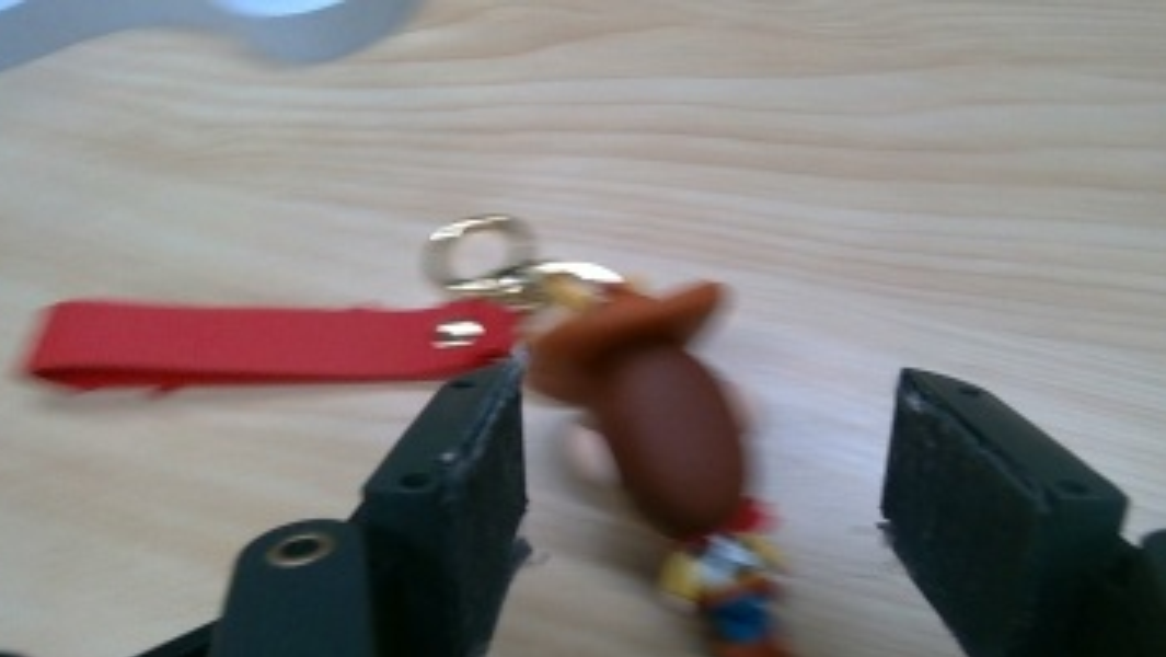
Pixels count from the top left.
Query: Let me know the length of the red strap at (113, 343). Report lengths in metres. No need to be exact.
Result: 0.10 m.
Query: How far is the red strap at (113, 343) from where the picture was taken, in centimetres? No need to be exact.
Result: 16 cm.
